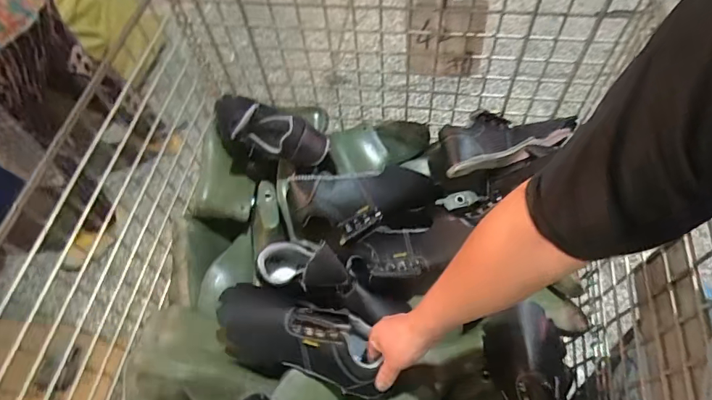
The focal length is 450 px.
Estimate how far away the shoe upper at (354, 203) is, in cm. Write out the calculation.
Edges: (290, 209), (441, 195)
True size ≈ 28.3 cm
Apparent size = √((441 − 290)² + (209 − 195)²) = 152 px
Depth = focal length × true size ÷ apparent size = 450 × 28.3 ÷ 152 = 83.8 cm
